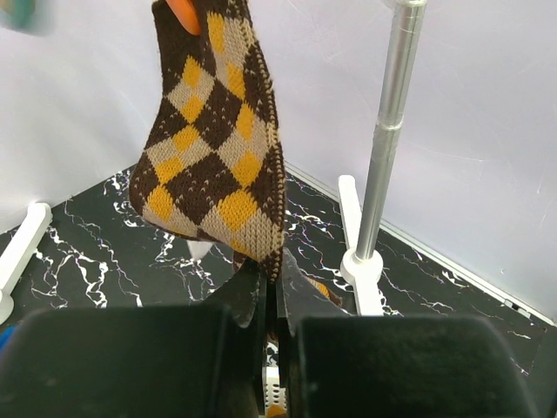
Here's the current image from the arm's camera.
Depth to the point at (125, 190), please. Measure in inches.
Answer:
24.5
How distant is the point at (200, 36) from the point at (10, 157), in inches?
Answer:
21.3
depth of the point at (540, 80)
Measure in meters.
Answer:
0.354
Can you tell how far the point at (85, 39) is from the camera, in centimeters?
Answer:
50.3
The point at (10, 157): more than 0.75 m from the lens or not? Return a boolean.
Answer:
false
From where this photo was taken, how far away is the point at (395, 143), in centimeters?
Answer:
32.4
